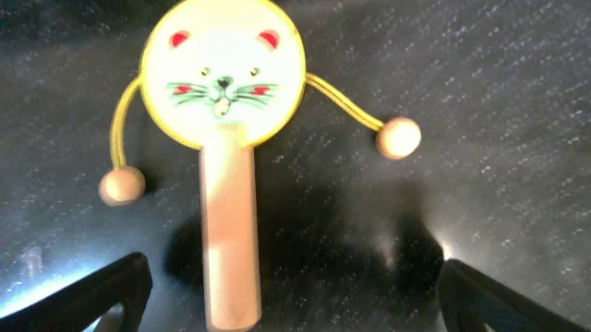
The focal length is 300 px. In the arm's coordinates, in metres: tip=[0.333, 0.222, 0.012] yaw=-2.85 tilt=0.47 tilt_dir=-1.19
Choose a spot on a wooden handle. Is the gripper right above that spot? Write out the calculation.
Wooden handle: pixel (229, 249)
Going straight down, the gripper lands at: (295, 258)
Offset right in the picture ≈ -0.016 m
Offset up in the picture ≈ 0.010 m
Picture right, in the arm's axes = (cos(yaw), sin(yaw)) = (cos(-2.85), sin(-2.85)) = (-0.958, -0.287)
Picture up, in the arm's axes = (-sin(yaw), cos(yaw)) = (0.287, -0.958)
Move = offset right · picture right + offset up · picture up = -0.016 · (-0.958, -0.287) + 0.010 · (0.287, -0.958) = (0.018, -0.005) m
Target = tip + move = (0.333, 0.222) + (0.018, -0.005) = (0.351, 0.217) m
Length of the move = √(0.018² + (-0.005)²) = 0.019 m
Lined up (within 0.02 m)? 0.019 < 0.02, so yes
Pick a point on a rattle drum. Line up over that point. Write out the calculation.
Rattle drum: pixel (222, 83)
Going straight down, the gripper lands at: (295, 258)
Offset right in the picture ≈ -0.020 m
Offset up in the picture ≈ 0.053 m
Picture right, in the arm's axes = (cos(yaw), sin(yaw)) = (cos(-2.85), sin(-2.85)) = (-0.958, -0.287)
Picture up, in the arm's axes = (-sin(yaw), cos(yaw)) = (0.287, -0.958)
Move = offset right · picture right + offset up · picture up = -0.020 · (-0.958, -0.287) + 0.053 · (0.287, -0.958) = (0.034, -0.045) m
Target = tip + move = (0.333, 0.222) + (0.034, -0.045) = (0.367, 0.177) m
Length of the move = √(0.034² + (-0.045)²) = 0.056 m
Lined up already (within 0.02 m)? 0.056 ≥ 0.02, so no
